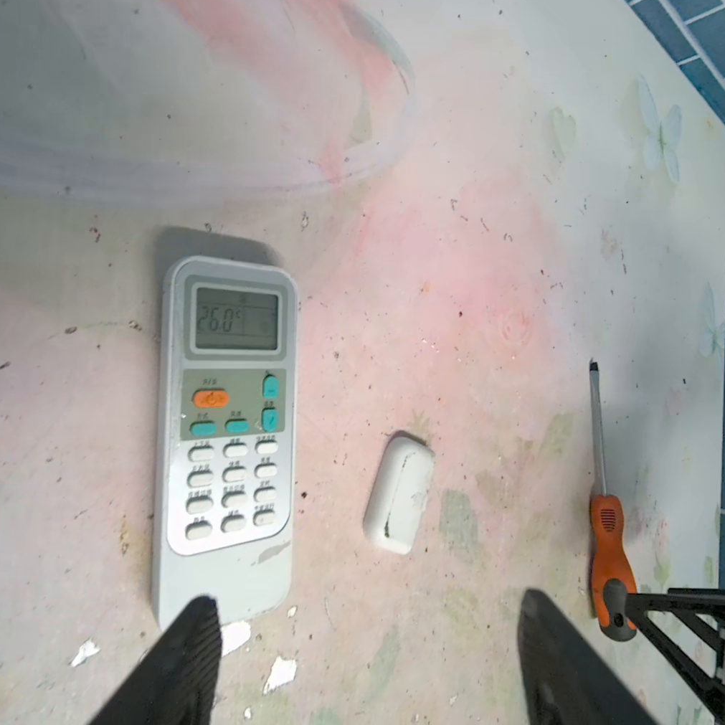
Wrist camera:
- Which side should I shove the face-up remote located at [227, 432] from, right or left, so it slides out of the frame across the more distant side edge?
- Left
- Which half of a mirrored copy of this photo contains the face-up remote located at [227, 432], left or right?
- Right
